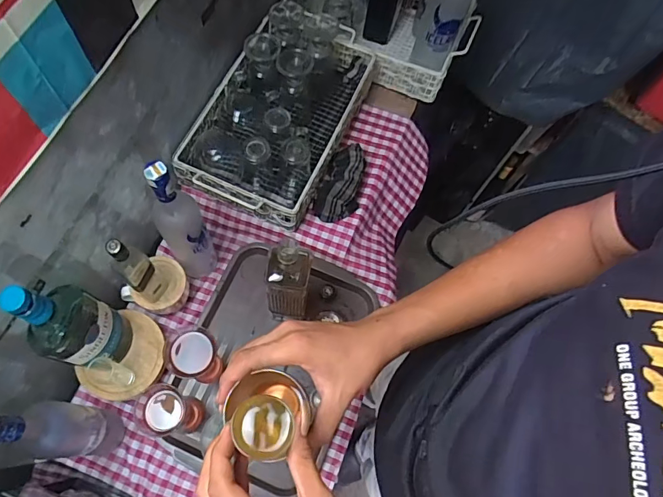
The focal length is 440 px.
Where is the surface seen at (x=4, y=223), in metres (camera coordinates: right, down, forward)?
(-0.390, -0.030, 0.487)

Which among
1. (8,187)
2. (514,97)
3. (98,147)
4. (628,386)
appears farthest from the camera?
(514,97)

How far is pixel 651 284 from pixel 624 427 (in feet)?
0.259

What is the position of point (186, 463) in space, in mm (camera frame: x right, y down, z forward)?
(-250, 371, 704)

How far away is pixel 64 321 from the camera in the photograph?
1.810 ft

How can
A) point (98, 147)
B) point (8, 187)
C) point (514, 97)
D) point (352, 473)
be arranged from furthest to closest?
point (352, 473) → point (514, 97) → point (98, 147) → point (8, 187)

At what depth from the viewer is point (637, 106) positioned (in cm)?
127.6

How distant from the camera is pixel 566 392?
287 mm

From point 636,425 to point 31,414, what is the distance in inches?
24.26

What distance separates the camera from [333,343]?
377 millimetres

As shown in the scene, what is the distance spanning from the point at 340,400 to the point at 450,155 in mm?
1147

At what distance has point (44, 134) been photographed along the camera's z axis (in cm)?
49.9

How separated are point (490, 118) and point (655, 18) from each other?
373mm

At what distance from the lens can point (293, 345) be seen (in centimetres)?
36.5

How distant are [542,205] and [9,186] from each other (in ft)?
5.787

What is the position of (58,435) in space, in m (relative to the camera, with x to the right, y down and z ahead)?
(-0.363, 0.248, 0.530)

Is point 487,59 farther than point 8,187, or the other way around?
point 487,59

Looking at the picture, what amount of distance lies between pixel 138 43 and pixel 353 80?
1.687ft

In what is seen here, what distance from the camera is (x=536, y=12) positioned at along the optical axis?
1110 mm

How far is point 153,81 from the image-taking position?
0.673 m

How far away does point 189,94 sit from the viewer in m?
0.791

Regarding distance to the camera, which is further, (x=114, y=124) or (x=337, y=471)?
(x=337, y=471)

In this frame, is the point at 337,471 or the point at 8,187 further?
the point at 337,471
